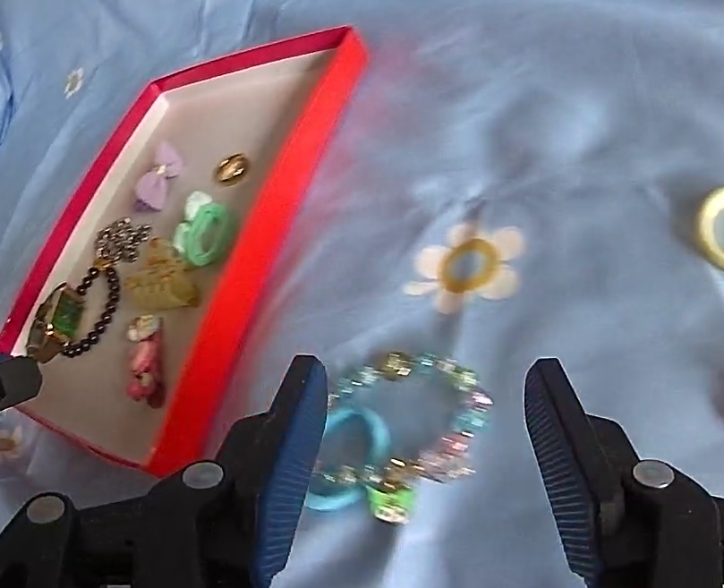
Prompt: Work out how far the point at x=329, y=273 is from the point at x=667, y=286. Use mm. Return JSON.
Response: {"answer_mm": 144}

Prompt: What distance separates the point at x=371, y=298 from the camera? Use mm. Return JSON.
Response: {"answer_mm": 231}

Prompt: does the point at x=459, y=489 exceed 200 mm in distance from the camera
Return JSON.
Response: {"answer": false}

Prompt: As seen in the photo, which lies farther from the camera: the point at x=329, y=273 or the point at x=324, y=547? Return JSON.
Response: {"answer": "point at x=329, y=273"}

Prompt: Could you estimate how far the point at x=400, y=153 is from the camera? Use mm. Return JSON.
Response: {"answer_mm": 276}

